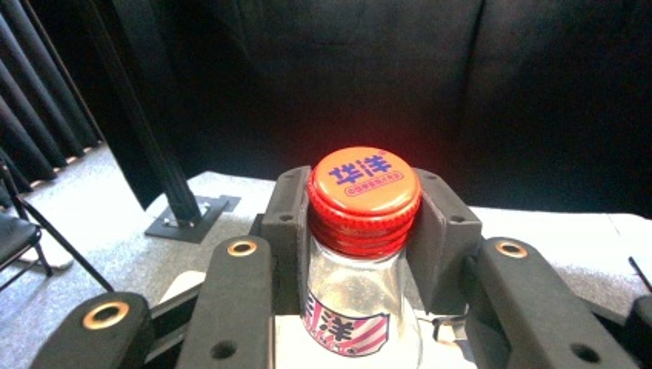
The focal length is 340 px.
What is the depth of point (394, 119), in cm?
118.4
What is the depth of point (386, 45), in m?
1.04
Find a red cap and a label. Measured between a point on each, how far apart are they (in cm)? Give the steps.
Red cap: at (363, 182), depth ≈ 9.1 cm
Label: at (349, 335), depth ≈ 9.6 cm
Gap across the image ≈ 4.4 cm
Depth gap = 9.6 - 9.1 = 0.5 cm
Distance = √(gap across the image² + depth gap²) = √(4.4² + 0.5²) = 4.4 cm
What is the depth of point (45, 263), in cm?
132.8
